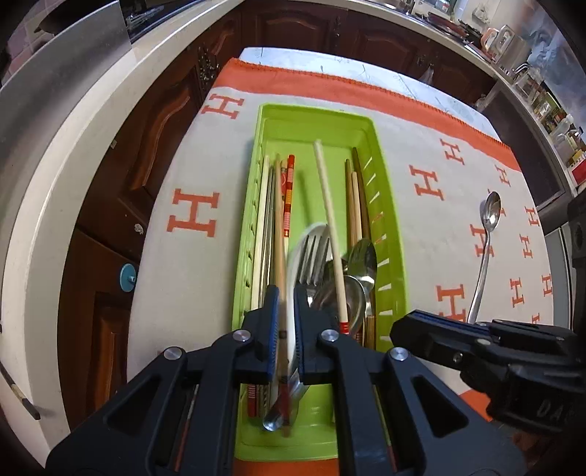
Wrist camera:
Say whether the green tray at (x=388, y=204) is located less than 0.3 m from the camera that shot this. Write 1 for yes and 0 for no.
1
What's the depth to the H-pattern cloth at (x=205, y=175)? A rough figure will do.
About 0.21 m from the camera.
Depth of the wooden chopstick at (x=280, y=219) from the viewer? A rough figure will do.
The wooden chopstick at (x=280, y=219) sits about 0.19 m away.
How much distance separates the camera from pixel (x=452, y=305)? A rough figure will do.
Somewhere near 0.18 m.
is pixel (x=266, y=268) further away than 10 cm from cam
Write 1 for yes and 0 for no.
1
